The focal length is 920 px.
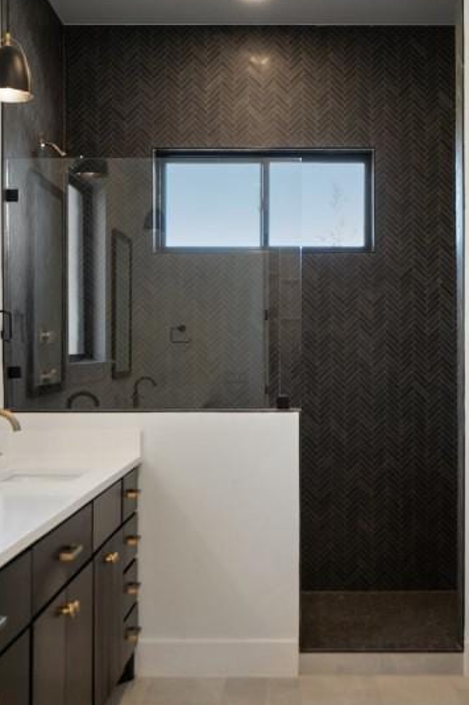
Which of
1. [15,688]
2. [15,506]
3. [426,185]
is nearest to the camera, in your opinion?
[15,688]

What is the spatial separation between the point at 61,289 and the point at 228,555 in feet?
4.01

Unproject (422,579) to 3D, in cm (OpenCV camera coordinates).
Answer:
(92, 111, 454)

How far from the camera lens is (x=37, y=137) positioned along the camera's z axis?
3929mm

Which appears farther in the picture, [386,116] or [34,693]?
[386,116]

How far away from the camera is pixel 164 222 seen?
3.59 meters

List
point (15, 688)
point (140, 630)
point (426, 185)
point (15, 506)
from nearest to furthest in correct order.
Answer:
point (15, 688), point (15, 506), point (140, 630), point (426, 185)

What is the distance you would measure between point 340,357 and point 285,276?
106 cm

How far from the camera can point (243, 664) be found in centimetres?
357

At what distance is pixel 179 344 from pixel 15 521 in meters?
1.55

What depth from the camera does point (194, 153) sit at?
4562 mm

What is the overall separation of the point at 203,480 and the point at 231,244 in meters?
0.92

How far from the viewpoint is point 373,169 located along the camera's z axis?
4553mm

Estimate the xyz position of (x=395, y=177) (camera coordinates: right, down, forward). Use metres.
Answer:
(0.80, -0.87, 4.55)

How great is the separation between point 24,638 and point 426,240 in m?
3.14

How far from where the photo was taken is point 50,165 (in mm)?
3638

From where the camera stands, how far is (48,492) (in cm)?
256

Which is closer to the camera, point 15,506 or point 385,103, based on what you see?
point 15,506

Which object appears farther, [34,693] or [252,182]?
[252,182]

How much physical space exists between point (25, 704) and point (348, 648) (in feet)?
6.30

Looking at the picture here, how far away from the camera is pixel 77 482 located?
2772 mm

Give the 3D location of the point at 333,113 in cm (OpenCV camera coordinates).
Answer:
(49, -118, 455)

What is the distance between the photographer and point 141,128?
4542mm
